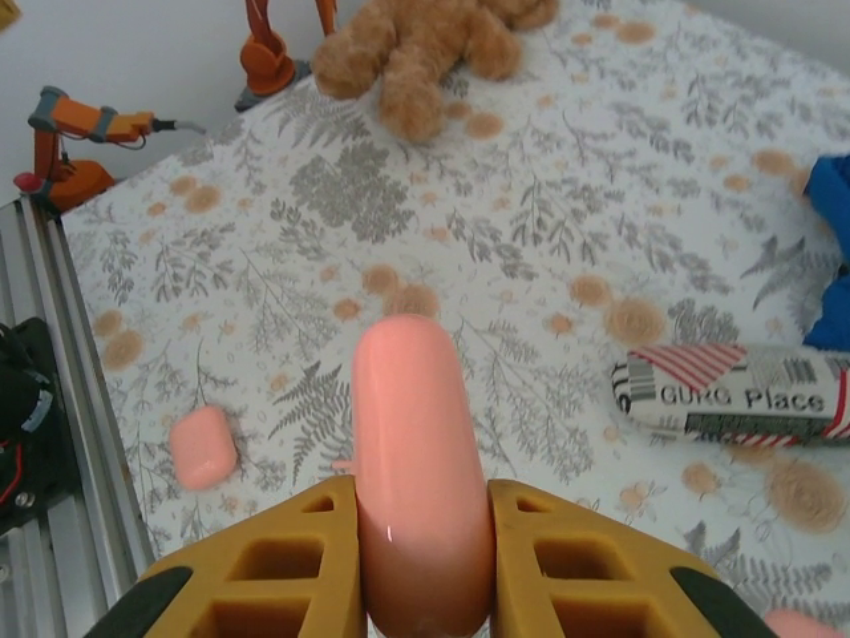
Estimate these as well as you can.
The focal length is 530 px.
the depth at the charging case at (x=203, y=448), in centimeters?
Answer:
about 38.1 cm
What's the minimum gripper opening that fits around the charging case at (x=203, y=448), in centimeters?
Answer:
about 4.5 cm
